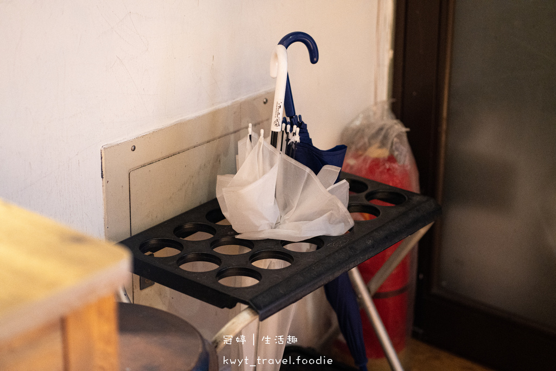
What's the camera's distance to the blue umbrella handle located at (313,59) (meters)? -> 1.36 m
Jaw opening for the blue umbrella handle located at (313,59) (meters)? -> 0.07 m
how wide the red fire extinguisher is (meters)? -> 0.13 m
